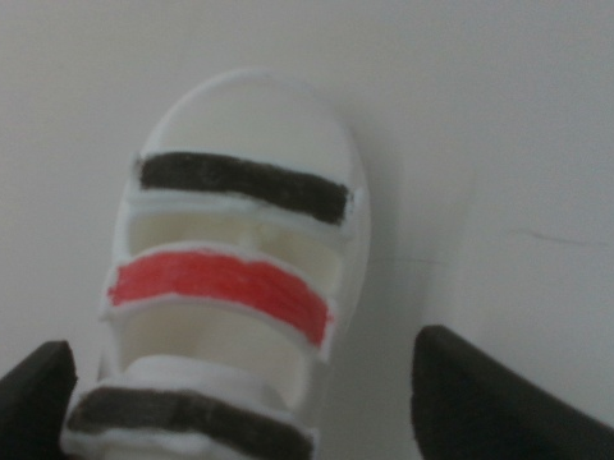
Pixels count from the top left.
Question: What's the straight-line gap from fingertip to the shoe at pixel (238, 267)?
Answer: About 33 millimetres.

